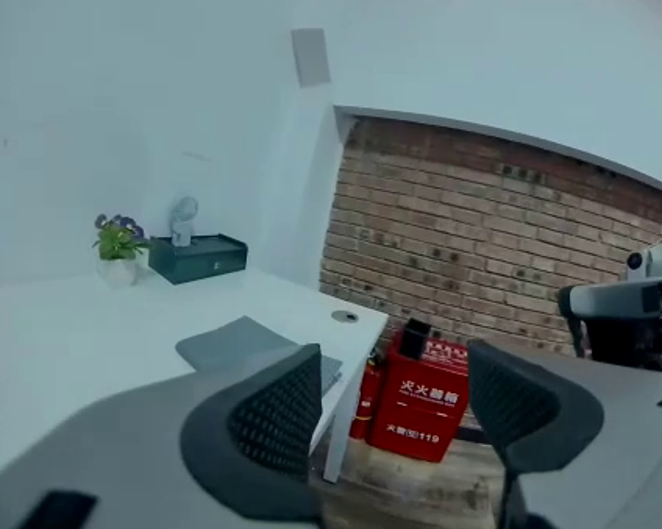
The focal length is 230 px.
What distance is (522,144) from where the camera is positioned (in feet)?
2.15

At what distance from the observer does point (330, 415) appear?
29.6cm

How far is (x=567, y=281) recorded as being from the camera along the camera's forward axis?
2.161 ft

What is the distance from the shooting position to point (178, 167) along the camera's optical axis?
58.3 centimetres

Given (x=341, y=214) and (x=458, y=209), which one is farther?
(x=341, y=214)

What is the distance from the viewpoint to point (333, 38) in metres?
0.67

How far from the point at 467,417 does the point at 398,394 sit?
456 mm

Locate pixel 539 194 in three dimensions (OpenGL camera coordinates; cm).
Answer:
(80.4, 26.1, -66.2)

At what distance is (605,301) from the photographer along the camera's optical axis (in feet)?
0.29

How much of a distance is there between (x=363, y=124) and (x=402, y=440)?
1404 mm

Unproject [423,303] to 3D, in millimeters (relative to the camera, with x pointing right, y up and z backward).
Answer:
(381, -173, -938)

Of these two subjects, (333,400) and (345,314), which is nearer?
(333,400)

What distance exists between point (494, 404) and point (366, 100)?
0.98 meters

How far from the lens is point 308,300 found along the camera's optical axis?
63.2 centimetres

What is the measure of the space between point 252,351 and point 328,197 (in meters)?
0.80

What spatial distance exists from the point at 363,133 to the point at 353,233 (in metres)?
0.45

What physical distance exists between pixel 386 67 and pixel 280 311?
3.040 ft

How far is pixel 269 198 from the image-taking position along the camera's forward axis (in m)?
0.93

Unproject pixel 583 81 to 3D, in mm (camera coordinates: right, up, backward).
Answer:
(893, 669, -384)

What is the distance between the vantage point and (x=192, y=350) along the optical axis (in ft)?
1.14

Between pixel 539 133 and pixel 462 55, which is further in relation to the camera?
pixel 462 55
